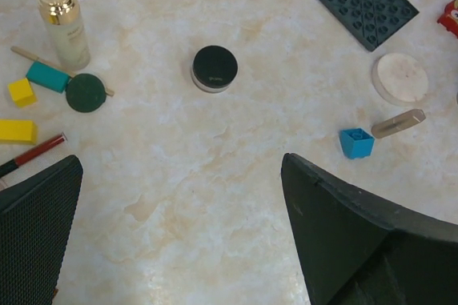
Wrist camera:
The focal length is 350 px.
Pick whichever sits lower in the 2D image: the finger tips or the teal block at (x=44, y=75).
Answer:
the finger tips
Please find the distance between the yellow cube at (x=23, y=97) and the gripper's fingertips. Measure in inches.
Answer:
13.6 inches
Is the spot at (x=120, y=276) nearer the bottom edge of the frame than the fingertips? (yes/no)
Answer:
yes
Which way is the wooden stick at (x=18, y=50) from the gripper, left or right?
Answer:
left
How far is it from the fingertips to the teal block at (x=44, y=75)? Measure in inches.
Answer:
14.2 inches
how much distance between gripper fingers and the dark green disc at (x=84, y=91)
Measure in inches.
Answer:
13.3 inches
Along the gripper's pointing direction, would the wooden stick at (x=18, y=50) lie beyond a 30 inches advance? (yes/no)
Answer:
no
